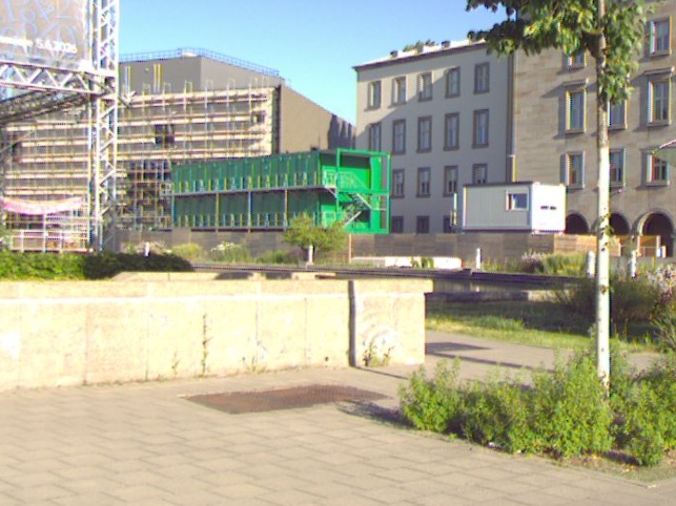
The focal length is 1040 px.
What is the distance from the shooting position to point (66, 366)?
31.3 ft

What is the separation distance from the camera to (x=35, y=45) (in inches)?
633

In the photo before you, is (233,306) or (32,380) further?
(233,306)

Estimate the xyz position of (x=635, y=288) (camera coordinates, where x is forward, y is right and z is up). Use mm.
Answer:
(19018, 5541, -635)

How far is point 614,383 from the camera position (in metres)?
8.30

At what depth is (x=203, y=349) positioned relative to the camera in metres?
10.4

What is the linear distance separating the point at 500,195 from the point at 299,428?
2266 inches

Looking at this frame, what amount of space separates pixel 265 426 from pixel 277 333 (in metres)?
3.21

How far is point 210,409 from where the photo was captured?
8.36 m

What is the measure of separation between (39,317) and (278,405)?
2343 millimetres

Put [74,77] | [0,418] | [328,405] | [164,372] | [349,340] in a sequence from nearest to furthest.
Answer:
[0,418]
[328,405]
[164,372]
[349,340]
[74,77]

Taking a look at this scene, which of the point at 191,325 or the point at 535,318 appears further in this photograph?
the point at 535,318

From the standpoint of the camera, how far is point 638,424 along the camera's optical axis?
7.18m

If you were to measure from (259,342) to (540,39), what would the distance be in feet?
14.4

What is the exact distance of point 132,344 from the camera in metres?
9.92

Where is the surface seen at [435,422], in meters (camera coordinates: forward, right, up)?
(7.94, 0.76, -1.25)

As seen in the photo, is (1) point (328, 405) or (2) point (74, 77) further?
(2) point (74, 77)

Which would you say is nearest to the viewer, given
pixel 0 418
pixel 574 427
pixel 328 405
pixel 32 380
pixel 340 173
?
pixel 574 427

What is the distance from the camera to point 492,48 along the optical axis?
857cm

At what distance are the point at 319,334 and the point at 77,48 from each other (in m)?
7.57

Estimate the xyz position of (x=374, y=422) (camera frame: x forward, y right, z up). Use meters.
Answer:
(7.93, 0.29, -1.24)

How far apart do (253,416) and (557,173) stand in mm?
68906

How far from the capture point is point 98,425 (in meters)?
7.69
